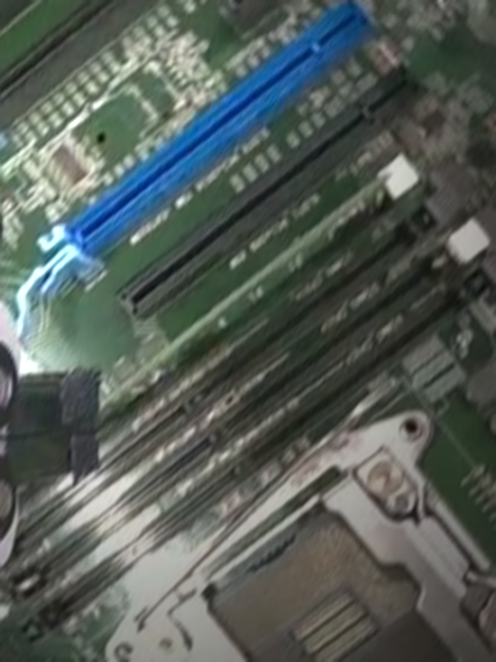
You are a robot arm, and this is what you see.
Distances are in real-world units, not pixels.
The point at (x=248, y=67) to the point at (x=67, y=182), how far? 5.5 centimetres
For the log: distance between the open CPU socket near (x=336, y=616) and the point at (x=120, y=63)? 15.2 centimetres
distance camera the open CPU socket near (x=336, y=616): 22.5 centimetres
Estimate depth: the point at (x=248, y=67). 23.5 centimetres
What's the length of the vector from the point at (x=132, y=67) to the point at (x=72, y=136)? 2.3 centimetres
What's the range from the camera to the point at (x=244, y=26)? 23.3 centimetres
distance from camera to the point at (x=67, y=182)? 24.1 centimetres
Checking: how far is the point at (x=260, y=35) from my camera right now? 23.4 centimetres
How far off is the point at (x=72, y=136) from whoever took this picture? 24.1 centimetres
